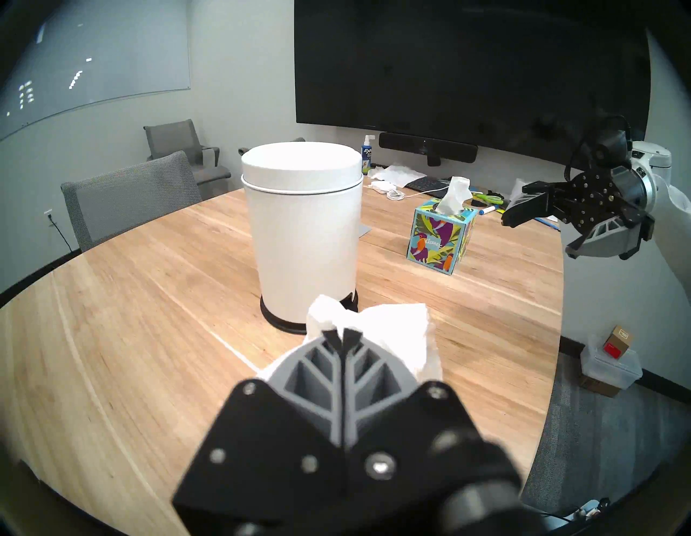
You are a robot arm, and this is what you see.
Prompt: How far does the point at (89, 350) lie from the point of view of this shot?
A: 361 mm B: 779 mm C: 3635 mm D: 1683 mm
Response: A

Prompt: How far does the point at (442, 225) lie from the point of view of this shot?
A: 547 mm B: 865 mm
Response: A

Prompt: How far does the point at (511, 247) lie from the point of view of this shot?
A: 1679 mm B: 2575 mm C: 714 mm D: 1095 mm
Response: C

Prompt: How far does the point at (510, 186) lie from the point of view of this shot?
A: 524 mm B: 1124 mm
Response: B

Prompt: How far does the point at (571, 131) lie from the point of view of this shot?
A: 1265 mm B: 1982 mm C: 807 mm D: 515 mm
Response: C

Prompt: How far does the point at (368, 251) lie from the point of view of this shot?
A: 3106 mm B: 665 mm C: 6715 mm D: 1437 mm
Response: B

